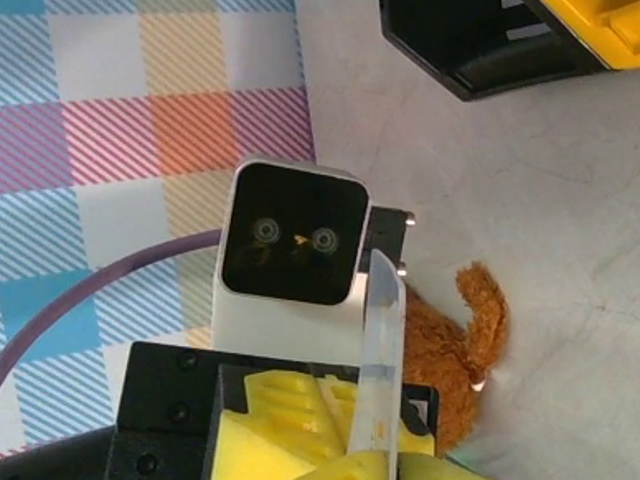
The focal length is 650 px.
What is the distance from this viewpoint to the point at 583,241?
0.34 m

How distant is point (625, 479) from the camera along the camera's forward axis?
335mm

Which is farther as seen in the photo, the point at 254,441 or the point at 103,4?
the point at 103,4

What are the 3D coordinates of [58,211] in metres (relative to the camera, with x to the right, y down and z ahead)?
(-0.269, -0.029, 0.697)

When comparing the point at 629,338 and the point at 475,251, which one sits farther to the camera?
the point at 475,251

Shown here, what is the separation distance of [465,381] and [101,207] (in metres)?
0.45

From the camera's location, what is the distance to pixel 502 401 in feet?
1.45

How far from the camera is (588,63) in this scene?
10.55 inches

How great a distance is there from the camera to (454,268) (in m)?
0.47

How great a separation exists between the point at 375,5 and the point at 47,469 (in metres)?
0.42

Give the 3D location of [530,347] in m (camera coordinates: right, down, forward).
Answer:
(0.133, 0.068, 0.399)

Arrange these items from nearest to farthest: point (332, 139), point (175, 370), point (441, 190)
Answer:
point (175, 370) < point (441, 190) < point (332, 139)

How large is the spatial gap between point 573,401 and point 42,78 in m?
0.59

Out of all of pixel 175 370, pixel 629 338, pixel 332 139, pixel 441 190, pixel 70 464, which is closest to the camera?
pixel 175 370

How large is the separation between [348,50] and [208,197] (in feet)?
0.82

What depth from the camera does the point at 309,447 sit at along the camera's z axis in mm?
130

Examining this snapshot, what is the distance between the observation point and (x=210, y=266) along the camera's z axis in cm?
75.3

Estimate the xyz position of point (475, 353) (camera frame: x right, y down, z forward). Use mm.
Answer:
(107, 78, 434)

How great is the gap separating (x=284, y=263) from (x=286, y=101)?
1.954 ft

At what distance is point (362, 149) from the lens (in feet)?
1.98

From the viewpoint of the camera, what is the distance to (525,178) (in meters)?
0.38

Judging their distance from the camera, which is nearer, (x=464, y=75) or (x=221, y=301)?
(x=221, y=301)

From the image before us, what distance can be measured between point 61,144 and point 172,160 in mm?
111
